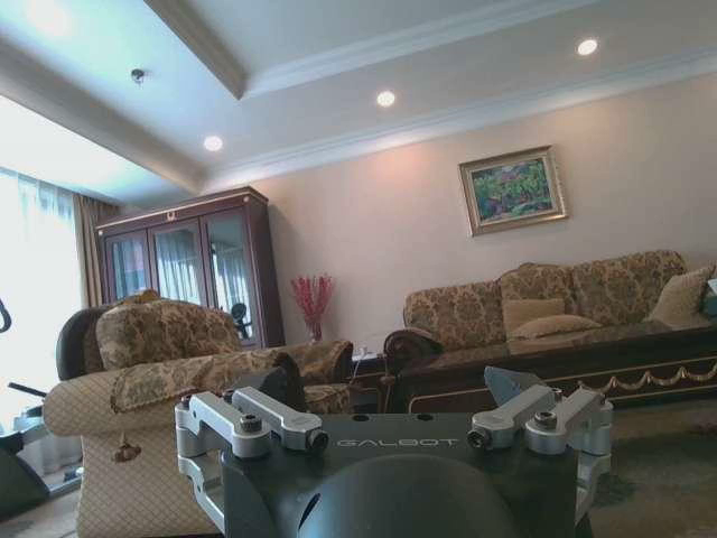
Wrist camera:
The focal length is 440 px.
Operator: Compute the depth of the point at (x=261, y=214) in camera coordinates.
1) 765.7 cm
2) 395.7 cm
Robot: 2)
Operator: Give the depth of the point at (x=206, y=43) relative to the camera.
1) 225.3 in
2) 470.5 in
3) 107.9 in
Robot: 3)
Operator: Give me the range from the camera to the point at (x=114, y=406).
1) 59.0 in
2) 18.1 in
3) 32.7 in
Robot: 1)
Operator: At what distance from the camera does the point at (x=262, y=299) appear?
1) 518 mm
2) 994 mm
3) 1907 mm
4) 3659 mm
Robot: 4)
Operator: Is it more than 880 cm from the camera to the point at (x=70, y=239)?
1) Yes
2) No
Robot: 2)
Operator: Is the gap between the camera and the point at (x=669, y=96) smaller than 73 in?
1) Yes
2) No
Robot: 2)
